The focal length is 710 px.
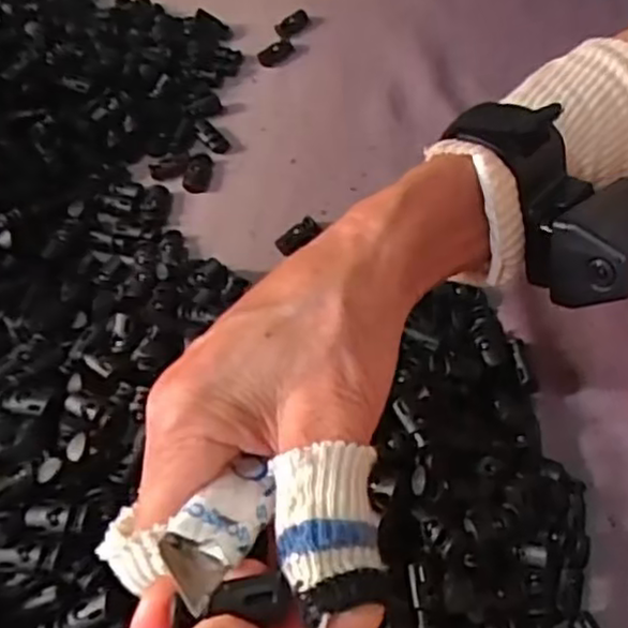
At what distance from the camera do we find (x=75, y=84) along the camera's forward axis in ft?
1.57

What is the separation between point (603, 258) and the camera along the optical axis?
238mm

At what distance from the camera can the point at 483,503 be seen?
1.078 feet

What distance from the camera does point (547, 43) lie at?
1.668 ft

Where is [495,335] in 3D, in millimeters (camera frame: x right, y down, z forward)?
(98, 10, 379)

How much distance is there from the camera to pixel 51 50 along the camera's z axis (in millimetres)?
481

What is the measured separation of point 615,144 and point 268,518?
208mm

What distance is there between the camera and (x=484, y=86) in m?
0.50

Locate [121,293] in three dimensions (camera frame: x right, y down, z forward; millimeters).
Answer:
(-108, -16, 429)

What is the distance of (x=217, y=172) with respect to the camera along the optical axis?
0.48m

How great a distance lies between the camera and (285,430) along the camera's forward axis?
7.93 inches

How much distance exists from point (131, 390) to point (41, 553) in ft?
0.24

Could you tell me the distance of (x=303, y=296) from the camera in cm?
21.3

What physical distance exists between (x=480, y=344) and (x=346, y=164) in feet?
0.54

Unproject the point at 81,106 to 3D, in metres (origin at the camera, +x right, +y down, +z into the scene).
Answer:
(-0.153, -0.141, 0.479)

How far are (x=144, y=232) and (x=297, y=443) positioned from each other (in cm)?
28.6

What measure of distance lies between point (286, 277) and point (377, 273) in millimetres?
27

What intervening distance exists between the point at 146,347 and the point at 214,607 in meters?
0.20
